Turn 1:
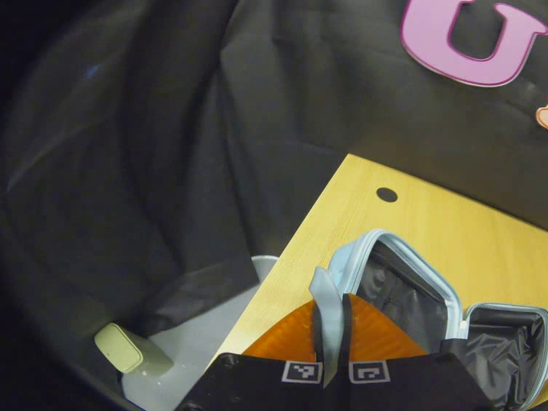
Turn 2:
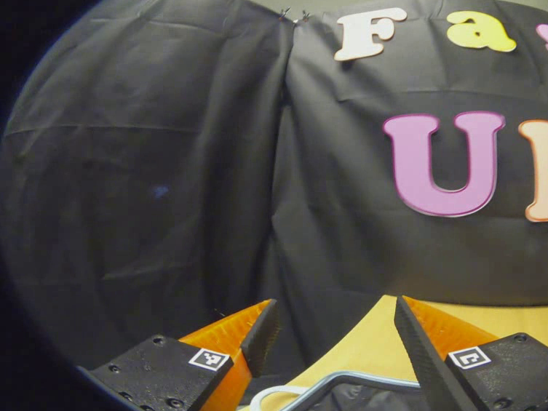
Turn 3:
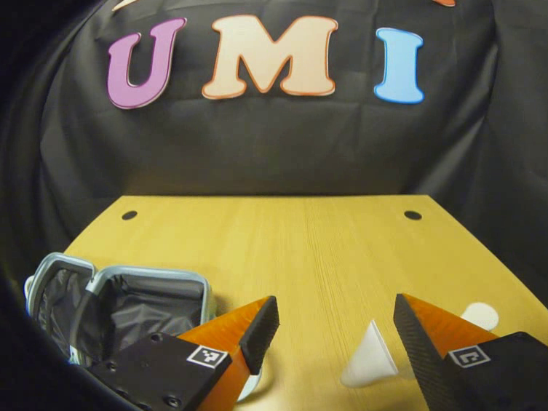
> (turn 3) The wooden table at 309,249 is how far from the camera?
484 mm
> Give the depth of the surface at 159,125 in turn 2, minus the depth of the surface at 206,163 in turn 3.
-112 mm
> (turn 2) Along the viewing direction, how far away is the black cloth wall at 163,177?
587 mm
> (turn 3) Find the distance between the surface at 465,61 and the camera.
418 mm
